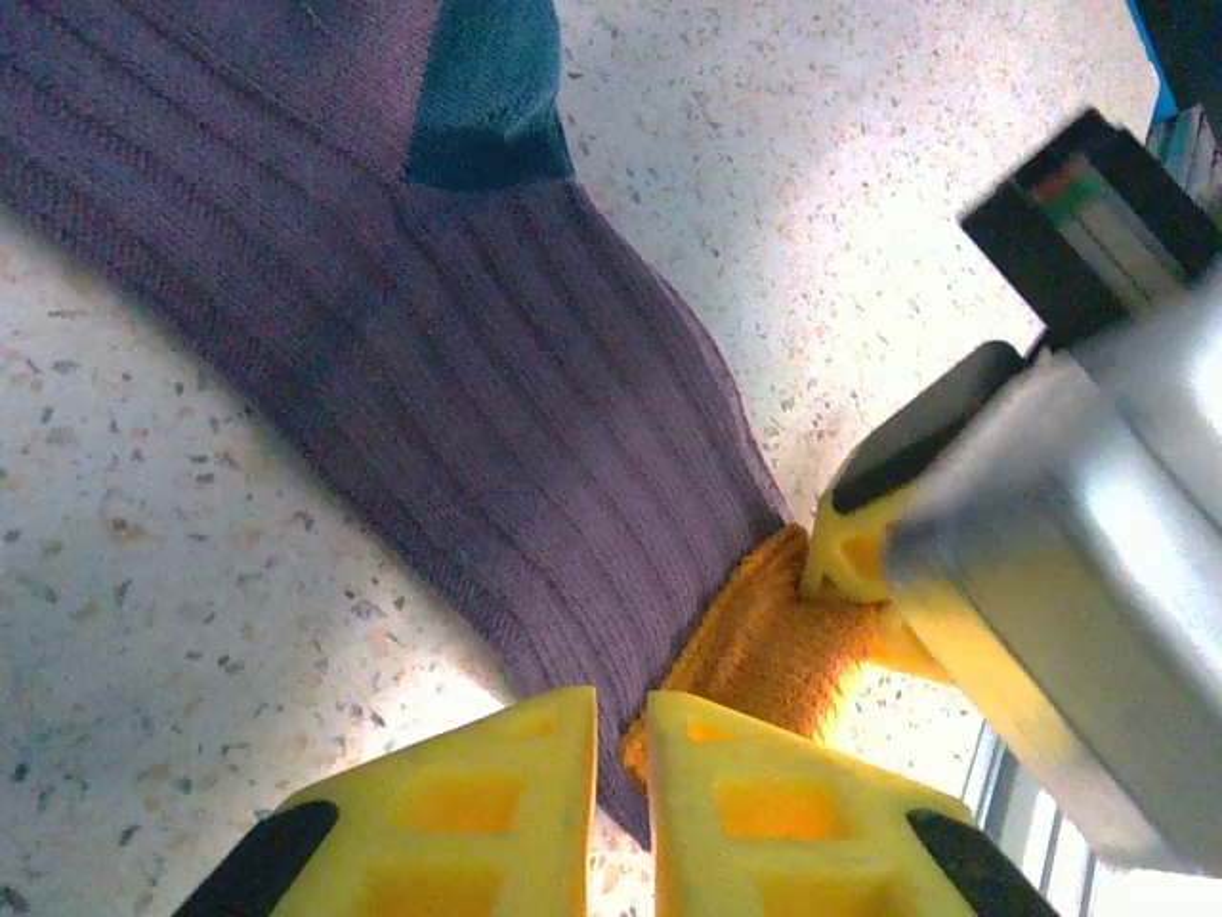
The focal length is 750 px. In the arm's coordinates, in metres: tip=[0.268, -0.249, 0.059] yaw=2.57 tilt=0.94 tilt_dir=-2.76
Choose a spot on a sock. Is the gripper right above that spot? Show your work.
Sock: at (329, 186)
Going straight down, the gripper lands at: (452, 704)
Gap right in the picture ≈ -0.031 m
Gap up in the picture ≈ 0.089 m
Picture right, in the arm's axes = (cos(yaw), sin(yaw)) = (cos(2.57), sin(2.57)) = (-0.841, 0.541)
Picture up, in the arm's axes = (-sin(yaw), cos(yaw)) = (-0.541, -0.841)
Move = gap right * picture right + gap up * picture up = -0.031 * (-0.841, 0.541) + 0.089 * (-0.541, -0.841) = (-0.022, -0.092) m
New position = tip + move = (0.268, -0.249) + (-0.022, -0.092) = (0.246, -0.341) m
Distance to move = sqrt((-0.022)^2 + (-0.092)^2) = 0.095 m
Lined up (within 0.02 m)? 0.095 >= 0.02, so no
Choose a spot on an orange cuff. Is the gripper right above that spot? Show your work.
Orange cuff: at (770, 654)
Going straight down, the gripper lands at: (452, 704)
Gap right in the picture ≈ 0.062 m
Gap up in the picture ≈ 0.009 m
Picture right, in the arm's axes = (cos(yaw), sin(yaw)) = (cos(2.57), sin(2.57)) = (-0.841, 0.541)
Picture up, in the arm's axes = (-sin(yaw), cos(yaw)) = (-0.541, -0.841)
Move = gap right * picture right + gap up * picture up = 0.062 * (-0.841, 0.541) + 0.009 * (-0.541, -0.841) = (-0.057, 0.026) m
New position = tip + move = (0.268, -0.249) + (-0.057, 0.026) = (0.211, -0.223) m
Distance to move = sqrt((-0.057)^2 + 0.026^2) = 0.063 m
Lined up (within 0.02 m)? 0.063 >= 0.02, so no
